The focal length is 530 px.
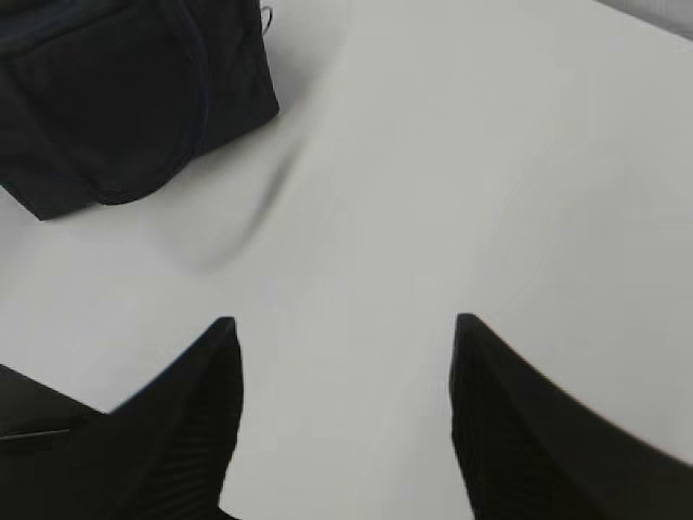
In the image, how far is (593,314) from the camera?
0.477m

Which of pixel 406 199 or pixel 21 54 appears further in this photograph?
pixel 406 199

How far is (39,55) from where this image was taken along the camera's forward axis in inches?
12.24

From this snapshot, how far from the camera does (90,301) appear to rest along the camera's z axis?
0.446 m

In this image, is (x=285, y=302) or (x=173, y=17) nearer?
(x=173, y=17)

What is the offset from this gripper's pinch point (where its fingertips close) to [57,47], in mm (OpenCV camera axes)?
(-170, -139, 194)

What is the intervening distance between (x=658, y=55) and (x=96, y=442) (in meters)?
0.641

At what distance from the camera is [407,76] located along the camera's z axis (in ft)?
1.736

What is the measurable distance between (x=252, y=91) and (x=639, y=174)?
0.374 metres

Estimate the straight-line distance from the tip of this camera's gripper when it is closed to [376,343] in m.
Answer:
0.341

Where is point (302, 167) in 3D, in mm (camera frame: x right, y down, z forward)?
(-43, -68, 495)

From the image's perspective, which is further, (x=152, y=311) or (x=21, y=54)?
(x=152, y=311)

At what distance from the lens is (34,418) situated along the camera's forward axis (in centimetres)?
42.1

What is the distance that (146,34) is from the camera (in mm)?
339

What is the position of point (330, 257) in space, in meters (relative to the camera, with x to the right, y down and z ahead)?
(-0.016, 0.015, 0.473)

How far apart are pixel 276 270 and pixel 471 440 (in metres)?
0.375

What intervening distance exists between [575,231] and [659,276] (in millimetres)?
85

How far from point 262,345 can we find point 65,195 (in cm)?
20.1

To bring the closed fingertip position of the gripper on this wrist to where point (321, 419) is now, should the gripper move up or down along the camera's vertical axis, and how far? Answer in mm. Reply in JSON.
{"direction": "down", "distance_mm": 121}

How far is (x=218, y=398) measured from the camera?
0.318 ft

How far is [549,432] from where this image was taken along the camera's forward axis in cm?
7.4

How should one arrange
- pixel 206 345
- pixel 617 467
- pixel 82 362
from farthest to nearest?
pixel 82 362 > pixel 206 345 > pixel 617 467

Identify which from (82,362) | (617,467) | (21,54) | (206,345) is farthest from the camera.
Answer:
(82,362)

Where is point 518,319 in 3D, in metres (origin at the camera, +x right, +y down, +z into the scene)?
(0.149, 0.070, 0.470)

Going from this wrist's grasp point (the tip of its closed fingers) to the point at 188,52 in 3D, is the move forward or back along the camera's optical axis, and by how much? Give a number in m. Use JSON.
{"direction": "forward", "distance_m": 0.236}

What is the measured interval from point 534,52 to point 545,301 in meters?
0.257

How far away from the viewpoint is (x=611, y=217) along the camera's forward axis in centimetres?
50.4
